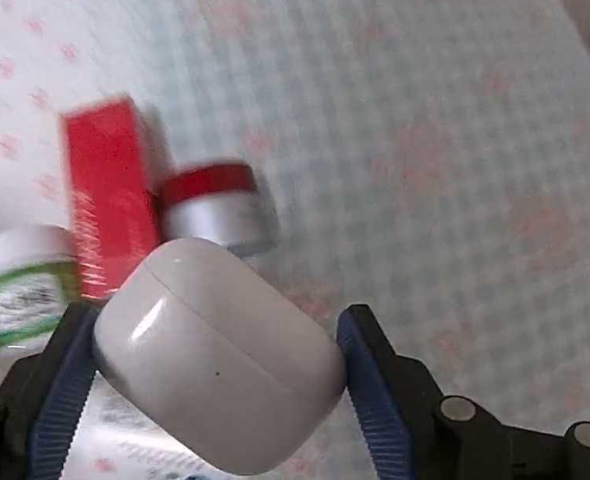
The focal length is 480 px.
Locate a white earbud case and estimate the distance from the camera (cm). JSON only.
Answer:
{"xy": [219, 354], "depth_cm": 10.5}

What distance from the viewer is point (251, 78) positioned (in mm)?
277

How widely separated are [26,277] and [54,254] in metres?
0.02

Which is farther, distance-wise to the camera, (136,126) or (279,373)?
(136,126)

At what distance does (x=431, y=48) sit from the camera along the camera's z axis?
0.29 metres

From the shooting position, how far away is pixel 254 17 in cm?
28.5

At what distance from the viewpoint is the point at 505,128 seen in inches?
11.38

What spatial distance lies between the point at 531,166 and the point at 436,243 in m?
0.09

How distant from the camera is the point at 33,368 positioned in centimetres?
8.4

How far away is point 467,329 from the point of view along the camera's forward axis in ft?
0.85

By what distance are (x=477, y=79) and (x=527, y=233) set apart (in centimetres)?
10.6

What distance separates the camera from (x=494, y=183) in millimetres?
280

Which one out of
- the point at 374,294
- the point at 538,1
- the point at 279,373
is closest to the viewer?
the point at 279,373

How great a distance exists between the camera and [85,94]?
10.46 inches

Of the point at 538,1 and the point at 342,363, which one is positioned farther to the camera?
the point at 538,1

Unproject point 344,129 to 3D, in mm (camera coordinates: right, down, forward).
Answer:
(30, -63, 275)

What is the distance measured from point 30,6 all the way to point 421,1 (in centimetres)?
28.2

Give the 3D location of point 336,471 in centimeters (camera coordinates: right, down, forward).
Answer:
(2.6, 12.4, 23.8)
